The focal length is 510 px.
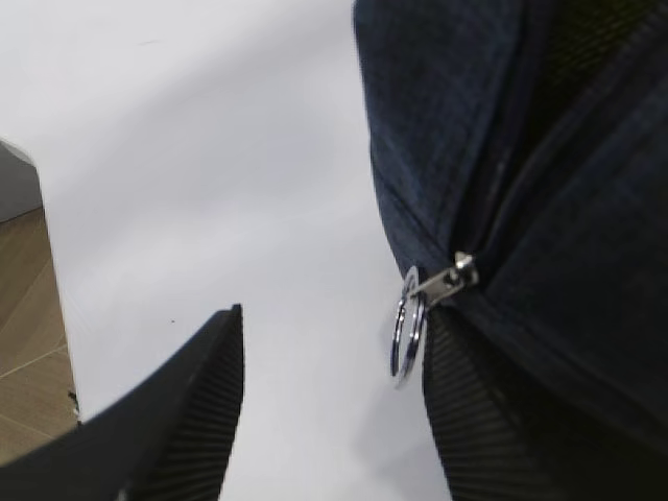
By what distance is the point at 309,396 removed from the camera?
19.5cm

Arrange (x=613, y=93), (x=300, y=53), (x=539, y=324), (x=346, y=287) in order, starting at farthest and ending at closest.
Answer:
(x=300, y=53) → (x=346, y=287) → (x=539, y=324) → (x=613, y=93)

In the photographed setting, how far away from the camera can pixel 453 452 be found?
9.9 cm

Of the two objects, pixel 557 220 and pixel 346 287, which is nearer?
pixel 557 220

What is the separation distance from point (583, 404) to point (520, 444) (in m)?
0.042

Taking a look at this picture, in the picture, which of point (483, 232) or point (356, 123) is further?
point (356, 123)

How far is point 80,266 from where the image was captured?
23.8cm

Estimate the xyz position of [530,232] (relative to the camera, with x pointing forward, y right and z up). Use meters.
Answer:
(0.079, 0.030, 0.000)

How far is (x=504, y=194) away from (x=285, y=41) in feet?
0.809

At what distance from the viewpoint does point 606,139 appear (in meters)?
0.061

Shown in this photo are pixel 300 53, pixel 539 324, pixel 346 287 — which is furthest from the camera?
pixel 300 53

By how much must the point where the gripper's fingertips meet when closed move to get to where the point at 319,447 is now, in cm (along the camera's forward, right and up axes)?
(6.7, -0.5, -5.3)

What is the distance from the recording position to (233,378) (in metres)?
0.108

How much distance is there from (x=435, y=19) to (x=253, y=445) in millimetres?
166

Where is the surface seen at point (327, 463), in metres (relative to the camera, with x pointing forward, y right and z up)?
(0.185, -0.003, -0.083)

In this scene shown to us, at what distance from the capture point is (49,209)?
0.847 feet

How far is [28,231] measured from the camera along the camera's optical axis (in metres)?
1.244

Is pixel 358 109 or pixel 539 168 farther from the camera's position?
pixel 358 109

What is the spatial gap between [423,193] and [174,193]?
0.588 feet

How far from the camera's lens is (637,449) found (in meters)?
0.066

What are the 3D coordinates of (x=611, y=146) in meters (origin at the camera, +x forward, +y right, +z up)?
(0.061, 0.032, 0.010)

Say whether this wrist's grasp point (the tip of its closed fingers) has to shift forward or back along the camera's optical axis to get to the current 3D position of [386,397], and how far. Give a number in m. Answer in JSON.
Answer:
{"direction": "forward", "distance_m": 0.071}

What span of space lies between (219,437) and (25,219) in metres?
1.379

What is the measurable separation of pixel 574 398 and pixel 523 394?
0.094 feet

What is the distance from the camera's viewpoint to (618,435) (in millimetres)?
70

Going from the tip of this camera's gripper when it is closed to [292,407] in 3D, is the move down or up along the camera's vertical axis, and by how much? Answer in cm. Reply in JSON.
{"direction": "down", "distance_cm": 4.1}

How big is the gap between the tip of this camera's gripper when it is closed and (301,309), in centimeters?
9.2
